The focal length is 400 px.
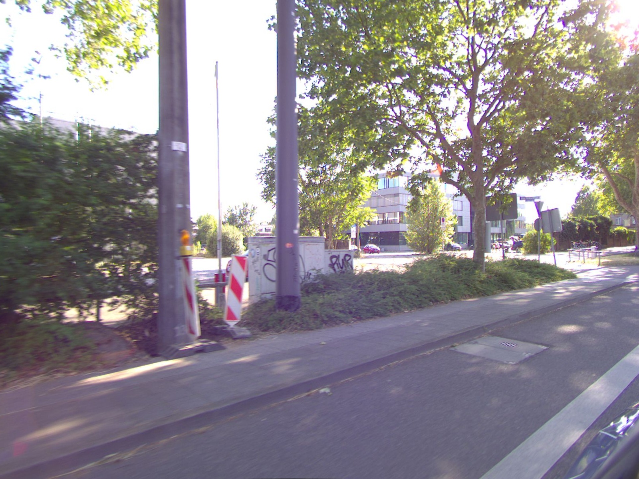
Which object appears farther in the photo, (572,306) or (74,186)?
(572,306)

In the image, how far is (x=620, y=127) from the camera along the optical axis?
970 inches

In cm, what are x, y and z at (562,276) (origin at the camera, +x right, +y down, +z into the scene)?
(869, 127, 1485)

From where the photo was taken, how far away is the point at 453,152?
1278cm

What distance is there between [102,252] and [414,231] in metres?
50.4

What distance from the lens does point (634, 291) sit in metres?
11.4

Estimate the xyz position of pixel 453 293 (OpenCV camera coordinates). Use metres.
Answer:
(3.27, 1.27, 10.01)

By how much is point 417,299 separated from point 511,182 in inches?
341

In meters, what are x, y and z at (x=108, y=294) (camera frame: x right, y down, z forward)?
(-3.22, 0.81, 5.87)

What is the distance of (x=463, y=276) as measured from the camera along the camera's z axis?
11036mm

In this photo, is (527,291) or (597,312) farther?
(527,291)

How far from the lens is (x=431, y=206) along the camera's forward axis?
51.3 metres

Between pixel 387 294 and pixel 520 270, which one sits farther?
pixel 520 270

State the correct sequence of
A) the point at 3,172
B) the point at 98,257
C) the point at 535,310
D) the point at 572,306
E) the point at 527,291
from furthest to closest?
the point at 527,291, the point at 572,306, the point at 535,310, the point at 98,257, the point at 3,172

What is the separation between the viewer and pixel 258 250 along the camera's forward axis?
28.5 ft

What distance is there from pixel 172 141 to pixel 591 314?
825cm

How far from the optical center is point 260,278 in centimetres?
861

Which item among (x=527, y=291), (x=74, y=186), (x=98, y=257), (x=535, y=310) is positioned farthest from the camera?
(x=527, y=291)

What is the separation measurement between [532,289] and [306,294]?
684cm

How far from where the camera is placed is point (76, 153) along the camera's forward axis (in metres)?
5.31

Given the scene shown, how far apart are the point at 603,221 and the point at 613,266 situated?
44.6 metres

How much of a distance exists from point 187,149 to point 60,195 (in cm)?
181

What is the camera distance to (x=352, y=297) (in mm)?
8060
